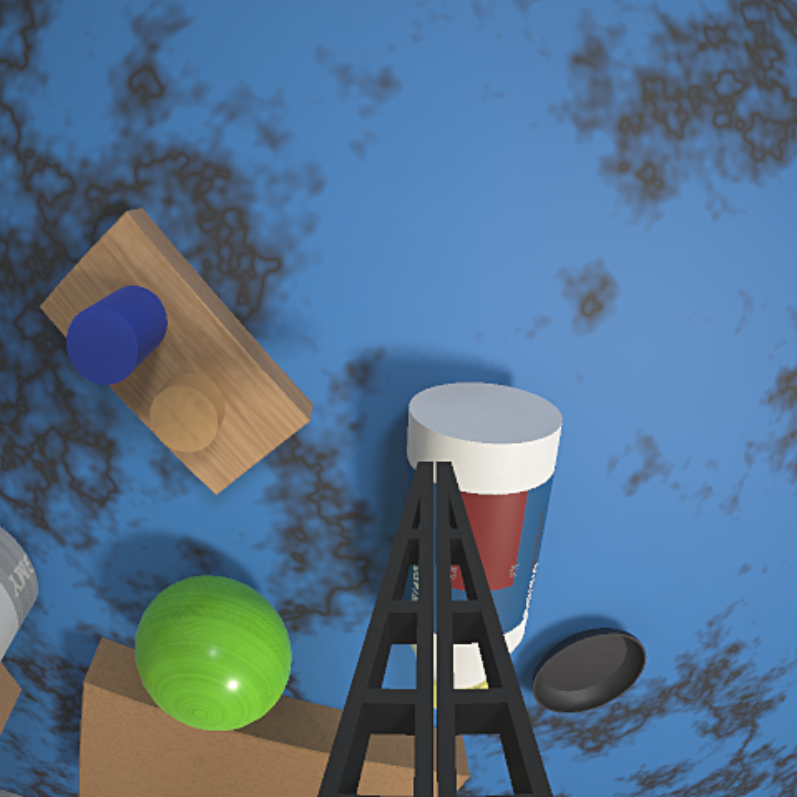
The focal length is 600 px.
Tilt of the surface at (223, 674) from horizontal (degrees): 37°
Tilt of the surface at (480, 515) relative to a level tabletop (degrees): 10°
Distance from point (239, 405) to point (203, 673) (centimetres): 8.4 centimeters
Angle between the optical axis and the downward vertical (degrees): 22°
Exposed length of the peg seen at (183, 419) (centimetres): 1.0 centimeters
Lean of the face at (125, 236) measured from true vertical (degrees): 90°
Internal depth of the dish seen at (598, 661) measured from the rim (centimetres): 0.9 centimeters
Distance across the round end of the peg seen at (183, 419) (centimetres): 2.1 centimeters
